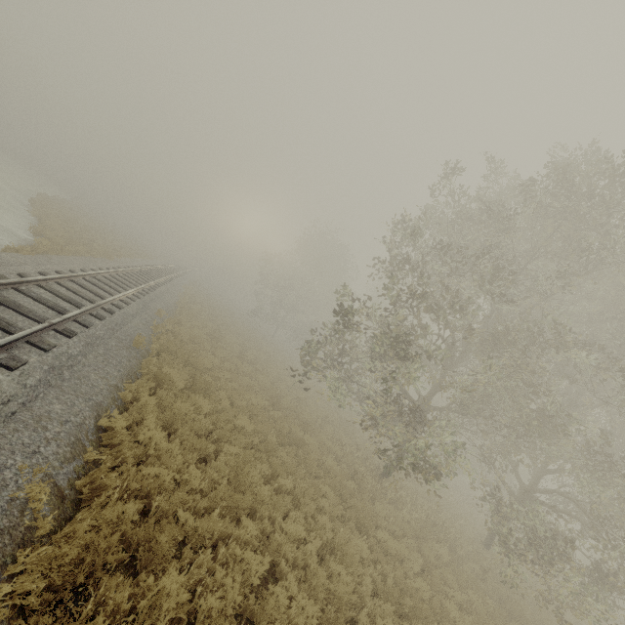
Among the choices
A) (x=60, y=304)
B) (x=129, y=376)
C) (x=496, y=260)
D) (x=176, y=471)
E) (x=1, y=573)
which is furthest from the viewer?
(x=496, y=260)

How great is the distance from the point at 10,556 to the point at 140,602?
157cm

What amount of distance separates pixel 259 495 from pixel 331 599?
239 centimetres

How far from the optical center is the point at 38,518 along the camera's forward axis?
12.9ft

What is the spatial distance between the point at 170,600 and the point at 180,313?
18.5 meters

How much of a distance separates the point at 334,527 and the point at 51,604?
6.94 metres

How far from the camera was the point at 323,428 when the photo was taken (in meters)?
17.2

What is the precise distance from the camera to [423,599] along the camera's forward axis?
26.7 feet

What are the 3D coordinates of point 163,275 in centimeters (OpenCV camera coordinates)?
(-1392, -342, 2922)

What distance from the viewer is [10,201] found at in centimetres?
2109

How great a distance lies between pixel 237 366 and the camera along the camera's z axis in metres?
17.2

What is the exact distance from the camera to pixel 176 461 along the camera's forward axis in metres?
6.61

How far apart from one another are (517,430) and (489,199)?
10.8m

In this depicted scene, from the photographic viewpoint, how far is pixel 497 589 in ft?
37.9

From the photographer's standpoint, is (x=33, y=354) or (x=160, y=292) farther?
(x=160, y=292)

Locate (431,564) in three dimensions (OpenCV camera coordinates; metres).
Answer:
(3.86, 8.21, 10.16)

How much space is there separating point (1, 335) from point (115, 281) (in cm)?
1032

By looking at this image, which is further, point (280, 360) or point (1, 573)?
point (280, 360)

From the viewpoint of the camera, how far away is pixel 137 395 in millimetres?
8180

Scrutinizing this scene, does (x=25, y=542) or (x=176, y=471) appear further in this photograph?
(x=176, y=471)

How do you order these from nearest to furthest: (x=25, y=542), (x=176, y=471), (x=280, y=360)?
1. (x=25, y=542)
2. (x=176, y=471)
3. (x=280, y=360)
